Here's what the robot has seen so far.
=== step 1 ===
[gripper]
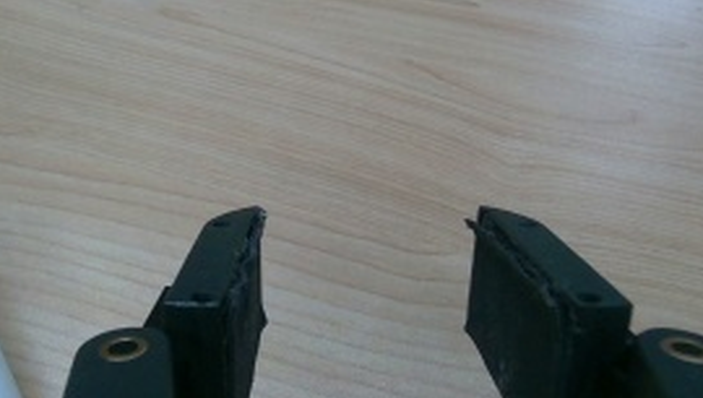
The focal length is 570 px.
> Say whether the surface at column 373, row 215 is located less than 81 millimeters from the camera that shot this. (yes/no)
No.
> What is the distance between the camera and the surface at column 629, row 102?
243 millimeters.
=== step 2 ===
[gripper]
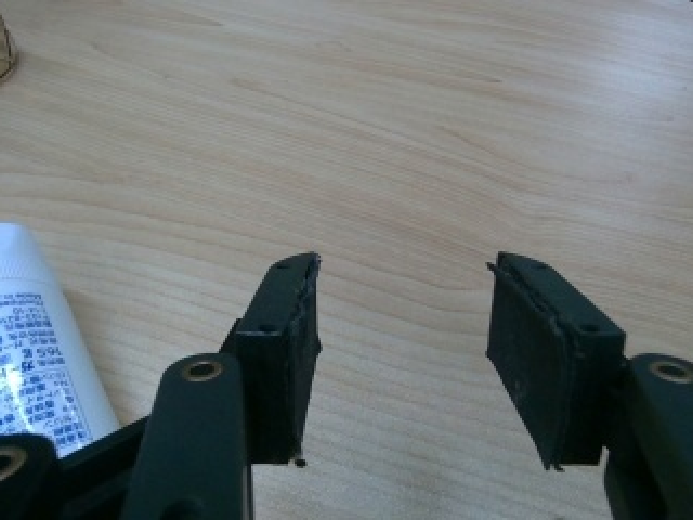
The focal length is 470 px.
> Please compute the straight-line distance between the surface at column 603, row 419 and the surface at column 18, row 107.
283 millimeters.
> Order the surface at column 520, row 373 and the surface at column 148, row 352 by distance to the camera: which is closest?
The surface at column 520, row 373.
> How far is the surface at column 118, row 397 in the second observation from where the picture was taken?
151 millimeters.
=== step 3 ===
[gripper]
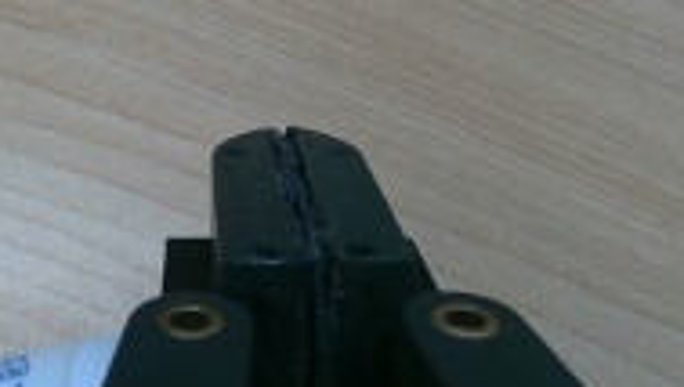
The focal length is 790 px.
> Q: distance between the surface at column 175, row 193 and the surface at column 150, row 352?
85 millimeters.
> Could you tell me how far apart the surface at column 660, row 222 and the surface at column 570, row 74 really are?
35 millimeters.
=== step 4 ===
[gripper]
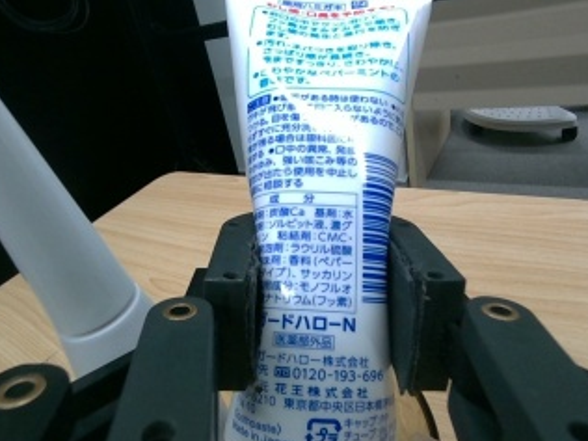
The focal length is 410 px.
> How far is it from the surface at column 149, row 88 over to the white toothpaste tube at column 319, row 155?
1345 millimeters.
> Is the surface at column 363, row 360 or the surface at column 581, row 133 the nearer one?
The surface at column 363, row 360.
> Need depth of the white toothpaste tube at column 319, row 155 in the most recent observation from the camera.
86 millimeters.
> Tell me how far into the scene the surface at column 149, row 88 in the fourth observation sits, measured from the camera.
1278 millimeters.
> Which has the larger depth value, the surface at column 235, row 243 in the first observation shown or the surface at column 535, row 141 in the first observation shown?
The surface at column 535, row 141 in the first observation shown.
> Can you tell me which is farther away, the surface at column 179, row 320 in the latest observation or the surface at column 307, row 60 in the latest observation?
The surface at column 307, row 60 in the latest observation.
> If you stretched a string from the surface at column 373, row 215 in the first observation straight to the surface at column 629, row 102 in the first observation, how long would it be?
127 millimeters.
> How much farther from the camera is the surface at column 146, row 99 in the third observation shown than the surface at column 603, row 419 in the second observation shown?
86 millimeters.
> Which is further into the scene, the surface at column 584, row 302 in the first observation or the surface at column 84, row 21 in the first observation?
The surface at column 84, row 21 in the first observation.
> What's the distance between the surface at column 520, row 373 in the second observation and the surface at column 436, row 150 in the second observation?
161 millimeters.
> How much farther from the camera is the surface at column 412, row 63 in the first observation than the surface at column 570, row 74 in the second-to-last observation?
76 millimeters.
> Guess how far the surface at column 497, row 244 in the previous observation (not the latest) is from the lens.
152 millimeters.
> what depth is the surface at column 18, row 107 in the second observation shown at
239 millimeters.
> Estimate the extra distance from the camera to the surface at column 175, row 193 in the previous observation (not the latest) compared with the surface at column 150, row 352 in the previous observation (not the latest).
82 millimeters.
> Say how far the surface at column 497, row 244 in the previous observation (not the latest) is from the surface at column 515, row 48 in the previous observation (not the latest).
46 millimeters.
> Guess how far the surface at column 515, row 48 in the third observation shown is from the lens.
173 millimeters.
